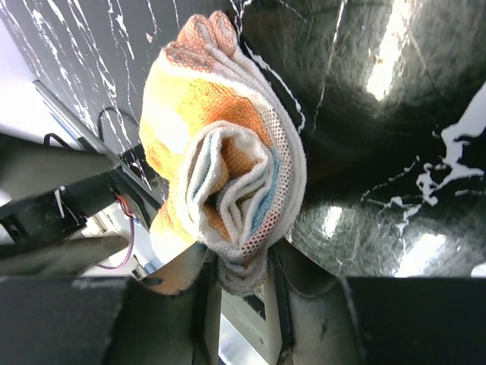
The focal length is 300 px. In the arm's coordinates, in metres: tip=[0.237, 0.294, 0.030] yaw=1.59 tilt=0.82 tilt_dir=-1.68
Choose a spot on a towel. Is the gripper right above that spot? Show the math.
Towel: at (218, 133)
Spot straight below the gripper: (273, 201)
Offset right in the picture ≈ -0.004 m
Offset up in the picture ≈ 0.056 m
Picture right, in the arm's axes = (cos(yaw), sin(yaw)) = (cos(1.59), sin(1.59)) = (-0.019, 1.000)
Picture up, in the arm's axes = (-sin(yaw), cos(yaw)) = (-1.000, -0.019)
Move = offset right · picture right + offset up · picture up = -0.004 · (-0.019, 1.000) + 0.056 · (-1.000, -0.019) = (-0.056, -0.005) m
New position = tip + move = (0.237, 0.294) + (-0.056, -0.005) = (0.181, 0.289) m
Length of the move = √((-0.056)² + (-0.005)²) = 0.056 m
Lined up (within 0.02 m)? 0.056 ≥ 0.02, so no
